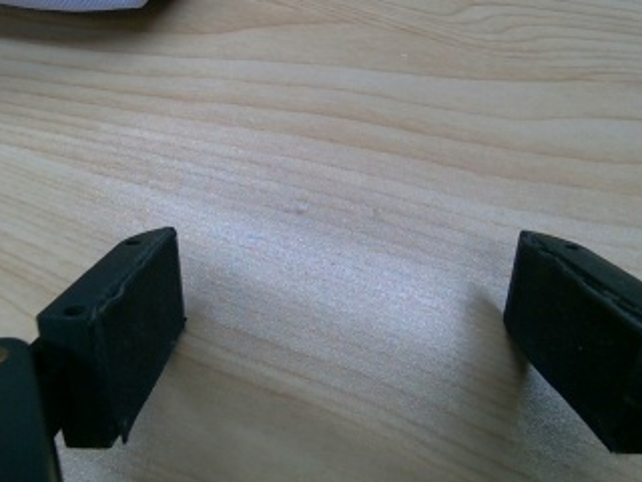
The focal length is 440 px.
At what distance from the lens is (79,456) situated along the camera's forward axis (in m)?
0.084

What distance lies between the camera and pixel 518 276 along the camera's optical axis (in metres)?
0.088

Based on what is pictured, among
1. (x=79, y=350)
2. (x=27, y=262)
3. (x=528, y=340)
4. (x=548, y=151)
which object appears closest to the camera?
(x=79, y=350)

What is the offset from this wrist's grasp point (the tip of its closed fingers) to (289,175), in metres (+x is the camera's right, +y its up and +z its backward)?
(-0.014, 0.025, -0.009)

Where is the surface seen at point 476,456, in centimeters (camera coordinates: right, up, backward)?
(3.2, -4.4, -9.0)

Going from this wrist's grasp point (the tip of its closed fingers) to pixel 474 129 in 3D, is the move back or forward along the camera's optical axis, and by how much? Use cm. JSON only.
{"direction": "forward", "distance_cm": 1.8}

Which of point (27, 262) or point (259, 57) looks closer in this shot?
point (27, 262)

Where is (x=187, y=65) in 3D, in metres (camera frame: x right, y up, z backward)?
(-0.044, 0.057, -0.140)

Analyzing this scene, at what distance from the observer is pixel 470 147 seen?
127 millimetres

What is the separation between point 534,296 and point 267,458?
62 millimetres

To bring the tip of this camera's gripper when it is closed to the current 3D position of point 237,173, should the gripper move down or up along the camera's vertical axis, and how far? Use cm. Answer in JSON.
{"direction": "up", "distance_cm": 2.5}

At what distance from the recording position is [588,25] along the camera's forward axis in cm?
15.5

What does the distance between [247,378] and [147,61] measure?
10.8 centimetres

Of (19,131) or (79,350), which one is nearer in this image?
(79,350)

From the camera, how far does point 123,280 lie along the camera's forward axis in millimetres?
63

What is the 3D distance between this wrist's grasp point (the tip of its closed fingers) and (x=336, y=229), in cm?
0.9

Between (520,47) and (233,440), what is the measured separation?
0.488 ft

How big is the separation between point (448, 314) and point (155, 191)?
0.270 feet

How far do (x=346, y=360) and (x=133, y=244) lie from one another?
0.170 feet

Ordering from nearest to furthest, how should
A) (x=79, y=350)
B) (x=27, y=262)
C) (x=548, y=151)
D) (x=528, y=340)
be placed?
(x=79, y=350), (x=528, y=340), (x=27, y=262), (x=548, y=151)

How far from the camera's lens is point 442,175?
0.402 ft

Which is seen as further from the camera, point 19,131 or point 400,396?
point 19,131

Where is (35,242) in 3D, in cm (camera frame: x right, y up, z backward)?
(-7.4, 0.0, -11.0)

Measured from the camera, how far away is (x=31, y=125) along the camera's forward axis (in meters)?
0.127

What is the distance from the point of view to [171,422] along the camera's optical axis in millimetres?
91

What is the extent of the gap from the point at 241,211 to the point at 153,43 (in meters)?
0.075

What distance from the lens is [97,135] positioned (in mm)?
126
